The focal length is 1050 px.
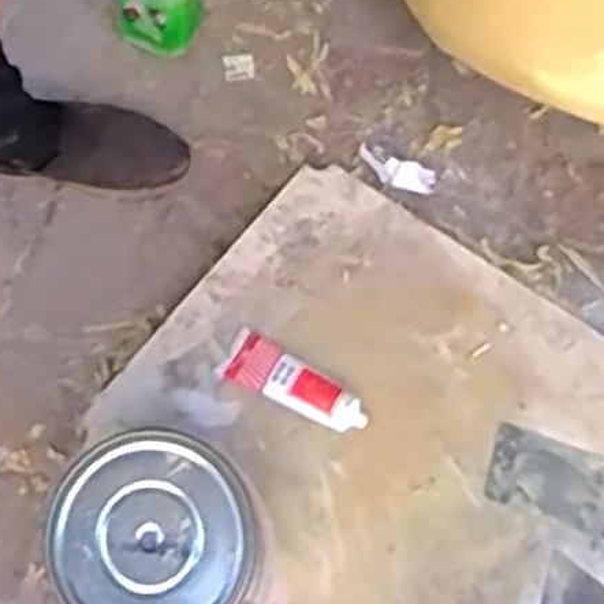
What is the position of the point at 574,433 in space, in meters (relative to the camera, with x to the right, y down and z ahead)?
(0.241, 0.113, 1.008)

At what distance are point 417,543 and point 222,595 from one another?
0.776 feet

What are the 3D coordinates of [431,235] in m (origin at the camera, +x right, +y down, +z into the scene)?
(0.129, -0.069, 1.084)

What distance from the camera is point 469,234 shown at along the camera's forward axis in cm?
110.0

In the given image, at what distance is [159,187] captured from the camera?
1.10 meters

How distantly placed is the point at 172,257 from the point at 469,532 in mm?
377

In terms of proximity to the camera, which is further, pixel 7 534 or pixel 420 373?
pixel 420 373

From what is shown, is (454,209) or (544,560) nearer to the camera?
(544,560)

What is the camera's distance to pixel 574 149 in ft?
3.82

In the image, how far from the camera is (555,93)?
0.84 m

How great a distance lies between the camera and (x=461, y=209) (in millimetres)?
1118

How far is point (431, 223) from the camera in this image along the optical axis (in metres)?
1.09

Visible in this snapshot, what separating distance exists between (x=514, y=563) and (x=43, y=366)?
17.79 inches

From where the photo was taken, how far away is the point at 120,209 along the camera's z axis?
3.559 ft

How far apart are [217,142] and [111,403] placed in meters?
0.32

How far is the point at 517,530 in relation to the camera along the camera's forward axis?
971mm

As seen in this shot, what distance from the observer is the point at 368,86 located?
3.876 ft

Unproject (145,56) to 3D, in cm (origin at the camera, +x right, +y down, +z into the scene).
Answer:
(-17.6, -27.7, 115.8)

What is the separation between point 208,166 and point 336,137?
0.14 meters

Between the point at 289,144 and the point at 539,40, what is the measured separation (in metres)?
0.39
